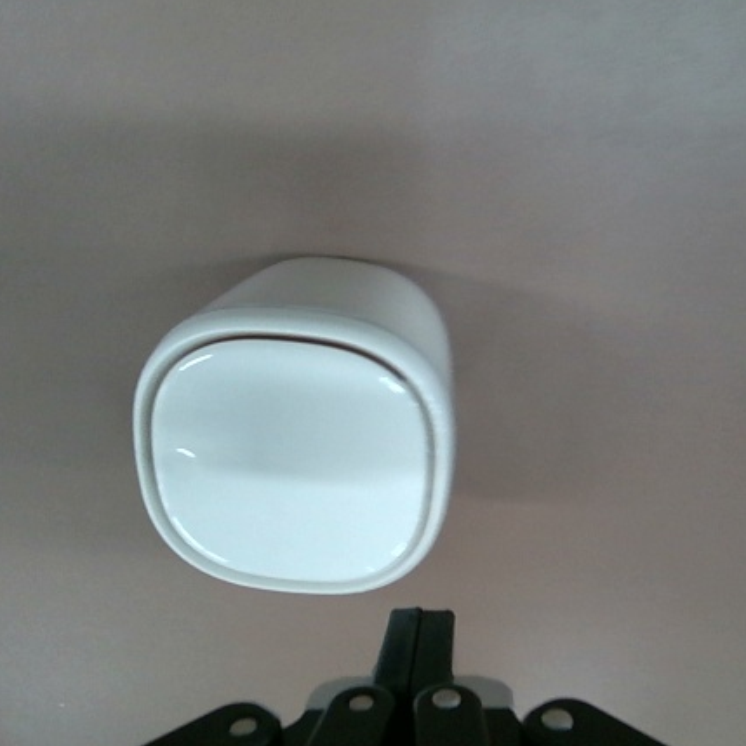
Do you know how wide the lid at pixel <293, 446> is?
11 centimeters

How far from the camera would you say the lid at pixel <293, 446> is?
27 centimeters

